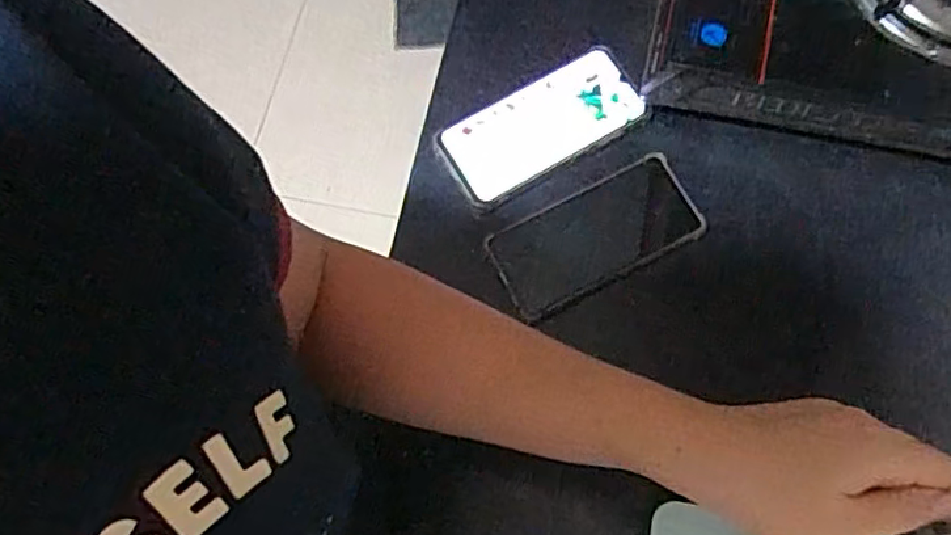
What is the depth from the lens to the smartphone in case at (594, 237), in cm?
58.9
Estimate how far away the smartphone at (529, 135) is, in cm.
61.7
